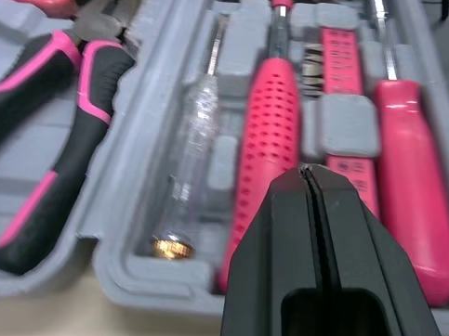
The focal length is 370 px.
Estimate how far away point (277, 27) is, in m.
0.186
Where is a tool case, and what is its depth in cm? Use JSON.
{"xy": [115, 214], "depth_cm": 11.4}
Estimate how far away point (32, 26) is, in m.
0.170
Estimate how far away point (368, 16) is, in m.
0.207
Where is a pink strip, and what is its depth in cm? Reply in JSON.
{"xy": [16, 226], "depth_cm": 10.9}
